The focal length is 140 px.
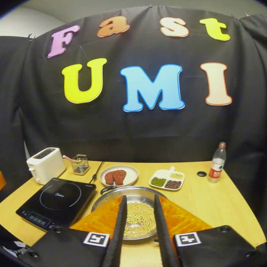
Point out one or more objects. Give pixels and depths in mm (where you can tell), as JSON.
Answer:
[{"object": "small wire basket", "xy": [79, 164]}, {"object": "pot", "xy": [134, 213], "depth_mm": 440}, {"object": "water bottle", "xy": [217, 162]}, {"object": "tabletop", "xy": [209, 205], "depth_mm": 411}, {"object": "induction cooktop", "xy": [58, 199], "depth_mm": 453}, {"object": "white toaster", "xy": [45, 164], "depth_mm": 614}]

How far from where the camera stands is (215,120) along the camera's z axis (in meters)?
0.69

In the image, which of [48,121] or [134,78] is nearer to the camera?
[134,78]

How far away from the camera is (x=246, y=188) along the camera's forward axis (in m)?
0.66

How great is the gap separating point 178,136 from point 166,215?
0.72 meters

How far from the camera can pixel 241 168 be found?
67.6 centimetres

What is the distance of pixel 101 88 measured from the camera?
76.9 cm

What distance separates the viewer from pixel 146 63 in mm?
680

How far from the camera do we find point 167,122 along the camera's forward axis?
75.8cm

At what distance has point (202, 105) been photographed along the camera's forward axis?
26.86 inches

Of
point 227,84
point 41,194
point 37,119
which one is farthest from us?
point 37,119

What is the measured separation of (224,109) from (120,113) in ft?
2.00

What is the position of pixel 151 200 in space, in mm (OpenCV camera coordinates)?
(67, 299, 485)

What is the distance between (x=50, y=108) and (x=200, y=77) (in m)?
1.00

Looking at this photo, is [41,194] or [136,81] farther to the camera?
[136,81]

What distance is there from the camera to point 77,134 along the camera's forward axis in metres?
0.89

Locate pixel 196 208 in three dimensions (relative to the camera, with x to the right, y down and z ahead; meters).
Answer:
(0.239, 0.324, 0.412)

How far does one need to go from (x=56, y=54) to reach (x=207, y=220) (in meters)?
1.39
